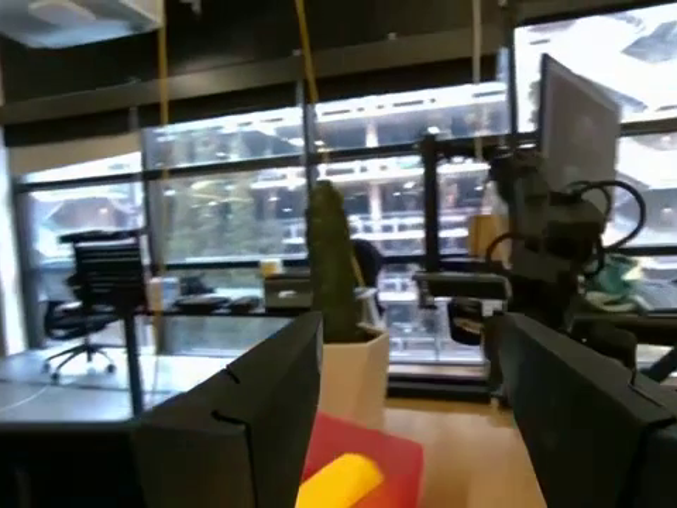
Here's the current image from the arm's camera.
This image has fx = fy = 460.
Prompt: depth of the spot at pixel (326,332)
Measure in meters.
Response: 0.647 m

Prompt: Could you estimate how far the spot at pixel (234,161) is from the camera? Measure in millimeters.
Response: 3477 mm

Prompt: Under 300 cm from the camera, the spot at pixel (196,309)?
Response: yes

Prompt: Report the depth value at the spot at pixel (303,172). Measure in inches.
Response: 129.9 in

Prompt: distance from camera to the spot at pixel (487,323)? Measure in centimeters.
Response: 47.2 cm

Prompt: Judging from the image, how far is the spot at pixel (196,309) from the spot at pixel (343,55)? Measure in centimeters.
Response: 185.2 cm

